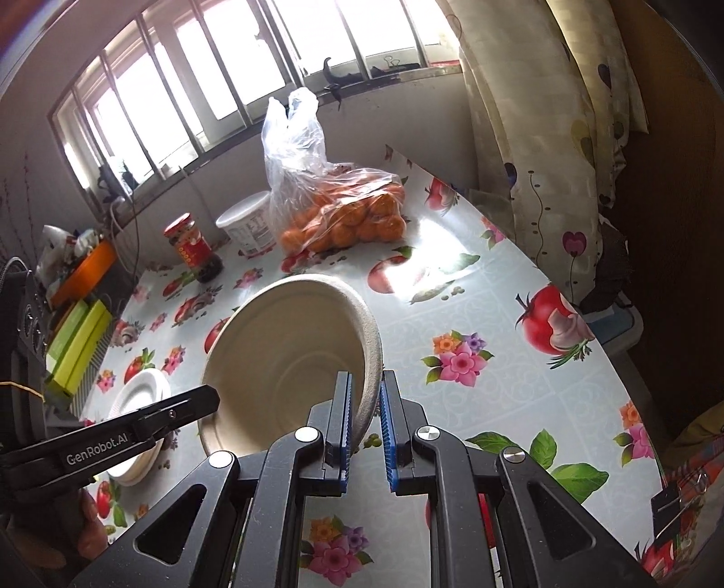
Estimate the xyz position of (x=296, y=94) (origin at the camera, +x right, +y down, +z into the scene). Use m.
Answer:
(-0.081, -0.264, 0.264)

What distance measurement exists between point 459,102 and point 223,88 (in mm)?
569

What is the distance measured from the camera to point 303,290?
0.567 feet

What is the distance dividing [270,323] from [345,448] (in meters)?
0.13

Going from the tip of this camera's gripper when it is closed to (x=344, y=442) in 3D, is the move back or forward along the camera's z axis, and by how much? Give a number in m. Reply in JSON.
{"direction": "back", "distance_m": 0.053}

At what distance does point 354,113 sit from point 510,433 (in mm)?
616

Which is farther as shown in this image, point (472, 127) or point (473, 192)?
point (473, 192)

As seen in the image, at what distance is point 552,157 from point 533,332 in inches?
11.06

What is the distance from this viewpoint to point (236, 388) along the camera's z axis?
0.17 meters

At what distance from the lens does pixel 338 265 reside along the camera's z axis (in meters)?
0.37

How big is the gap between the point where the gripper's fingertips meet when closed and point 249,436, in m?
0.09

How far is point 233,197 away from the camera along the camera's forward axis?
587 millimetres

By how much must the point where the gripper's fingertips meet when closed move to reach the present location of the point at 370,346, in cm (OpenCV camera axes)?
(0.3, -1.9, -0.7)

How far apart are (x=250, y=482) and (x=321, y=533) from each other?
0.15 meters

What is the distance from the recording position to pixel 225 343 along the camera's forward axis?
177 millimetres

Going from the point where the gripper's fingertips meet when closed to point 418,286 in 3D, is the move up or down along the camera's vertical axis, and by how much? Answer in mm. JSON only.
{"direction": "up", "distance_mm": 59}

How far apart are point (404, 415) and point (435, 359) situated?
0.480 feet

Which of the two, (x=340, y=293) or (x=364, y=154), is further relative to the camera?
(x=364, y=154)

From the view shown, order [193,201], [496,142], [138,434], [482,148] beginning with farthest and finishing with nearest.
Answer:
[193,201]
[482,148]
[496,142]
[138,434]

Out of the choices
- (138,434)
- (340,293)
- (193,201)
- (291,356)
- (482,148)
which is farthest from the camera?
(193,201)

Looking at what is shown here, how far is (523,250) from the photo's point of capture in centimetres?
39.5

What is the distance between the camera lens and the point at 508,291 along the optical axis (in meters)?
0.24

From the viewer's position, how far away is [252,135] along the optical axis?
1.657 ft

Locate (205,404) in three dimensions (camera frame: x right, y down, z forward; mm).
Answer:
(-96, 60, 145)

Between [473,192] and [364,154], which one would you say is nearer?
[364,154]

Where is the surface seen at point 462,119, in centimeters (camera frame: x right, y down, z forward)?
(23.4, -43.5, 50.5)

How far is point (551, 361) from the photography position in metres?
0.18
